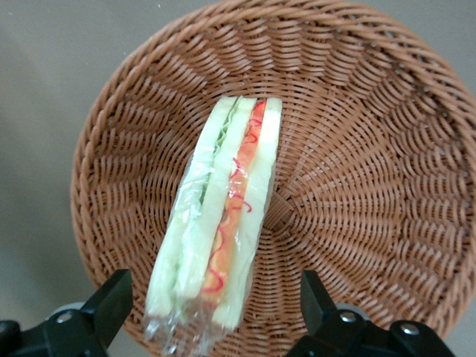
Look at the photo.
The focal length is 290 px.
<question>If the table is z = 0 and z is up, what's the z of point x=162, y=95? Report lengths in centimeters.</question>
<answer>2.8 centimetres</answer>
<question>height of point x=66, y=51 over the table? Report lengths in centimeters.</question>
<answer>0.0 centimetres</answer>
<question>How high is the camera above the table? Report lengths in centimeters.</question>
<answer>24.6 centimetres</answer>
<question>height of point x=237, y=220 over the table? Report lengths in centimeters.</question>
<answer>9.8 centimetres</answer>
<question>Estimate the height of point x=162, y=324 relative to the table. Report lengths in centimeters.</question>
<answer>12.9 centimetres</answer>
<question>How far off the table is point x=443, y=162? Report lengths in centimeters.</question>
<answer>3.8 centimetres</answer>
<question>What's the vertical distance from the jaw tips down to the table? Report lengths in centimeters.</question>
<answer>9.7 centimetres</answer>
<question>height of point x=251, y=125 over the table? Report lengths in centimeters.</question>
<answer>5.5 centimetres</answer>
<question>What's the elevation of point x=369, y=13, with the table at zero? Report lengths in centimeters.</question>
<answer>5.5 centimetres</answer>
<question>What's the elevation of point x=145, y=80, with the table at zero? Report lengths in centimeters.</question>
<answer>4.4 centimetres</answer>
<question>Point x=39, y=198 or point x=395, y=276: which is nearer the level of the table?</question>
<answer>point x=39, y=198</answer>
